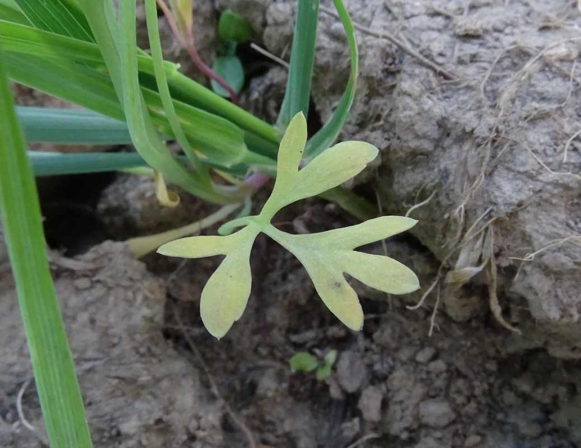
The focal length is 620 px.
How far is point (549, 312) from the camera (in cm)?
10.6
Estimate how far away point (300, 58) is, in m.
0.114
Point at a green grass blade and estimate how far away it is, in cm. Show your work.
Location: (109, 106)
Edges: (6, 59), (247, 149)
Size in the image = sqrt((247 - 6)^2 + (149 - 59)^2) = 257 px
Physical size ≈ 4.4 cm
Depth = focal length * physical size / size in the image = 620 * 4.4 / 257 = 10.6 cm
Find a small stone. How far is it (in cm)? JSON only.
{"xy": [351, 371], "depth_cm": 13.5}
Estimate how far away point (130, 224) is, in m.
0.150
